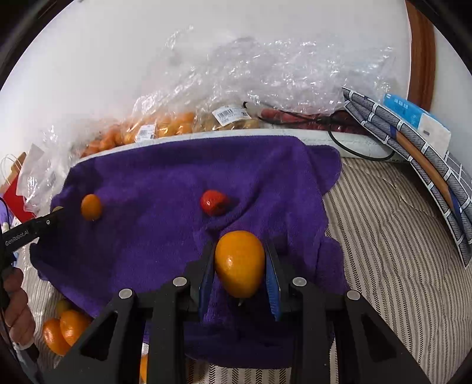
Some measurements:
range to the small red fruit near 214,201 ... 15 cm
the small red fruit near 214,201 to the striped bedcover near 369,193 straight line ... 17 cm
